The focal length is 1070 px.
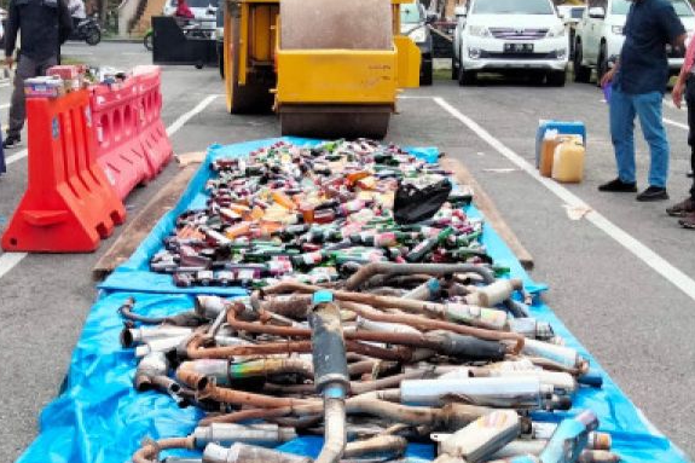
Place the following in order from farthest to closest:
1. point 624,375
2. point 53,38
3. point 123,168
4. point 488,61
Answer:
point 488,61 → point 53,38 → point 123,168 → point 624,375

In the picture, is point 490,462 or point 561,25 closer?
point 490,462

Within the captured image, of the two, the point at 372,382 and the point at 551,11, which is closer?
the point at 372,382

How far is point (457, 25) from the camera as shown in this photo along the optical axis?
22.9 metres

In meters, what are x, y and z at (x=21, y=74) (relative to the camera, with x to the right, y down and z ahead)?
(-3.54, -1.70, 11.68)

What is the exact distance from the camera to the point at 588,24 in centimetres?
2335

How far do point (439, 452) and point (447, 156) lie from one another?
8479mm

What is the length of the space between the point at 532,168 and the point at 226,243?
5351 mm

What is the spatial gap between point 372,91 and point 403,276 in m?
6.33

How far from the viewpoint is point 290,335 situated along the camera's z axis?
185 inches

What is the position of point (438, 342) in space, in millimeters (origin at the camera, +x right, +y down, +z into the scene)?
(381, 469, 4476)

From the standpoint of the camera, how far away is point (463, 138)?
45.3ft

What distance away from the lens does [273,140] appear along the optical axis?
12.8 metres

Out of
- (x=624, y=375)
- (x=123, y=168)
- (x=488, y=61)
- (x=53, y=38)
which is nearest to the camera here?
(x=624, y=375)

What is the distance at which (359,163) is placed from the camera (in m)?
9.79

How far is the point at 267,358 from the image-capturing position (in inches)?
169

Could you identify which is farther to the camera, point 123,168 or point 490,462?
point 123,168

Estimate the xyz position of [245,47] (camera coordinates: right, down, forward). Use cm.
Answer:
(-137, -247, 1459)

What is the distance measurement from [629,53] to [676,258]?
2.68 meters

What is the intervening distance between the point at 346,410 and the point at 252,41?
11154mm

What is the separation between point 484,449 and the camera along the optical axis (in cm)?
358

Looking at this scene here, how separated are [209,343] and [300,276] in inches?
61.4

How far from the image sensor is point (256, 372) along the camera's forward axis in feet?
14.0
